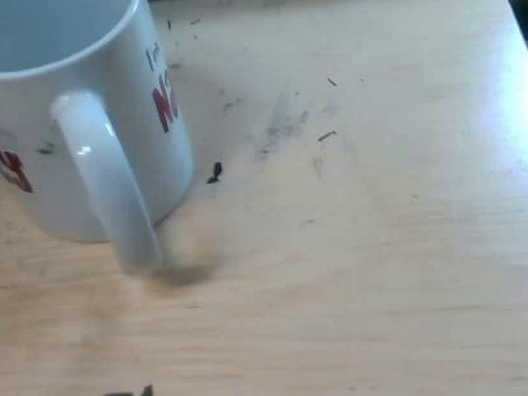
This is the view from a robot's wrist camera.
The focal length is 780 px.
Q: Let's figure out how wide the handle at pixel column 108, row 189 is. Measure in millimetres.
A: Around 17 mm.
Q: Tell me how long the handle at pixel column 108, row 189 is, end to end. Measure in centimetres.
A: Around 7.0 cm.
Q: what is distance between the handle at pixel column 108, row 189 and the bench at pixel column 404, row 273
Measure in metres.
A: Around 0.125 m.
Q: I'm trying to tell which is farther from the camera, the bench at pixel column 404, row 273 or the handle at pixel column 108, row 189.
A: The bench.
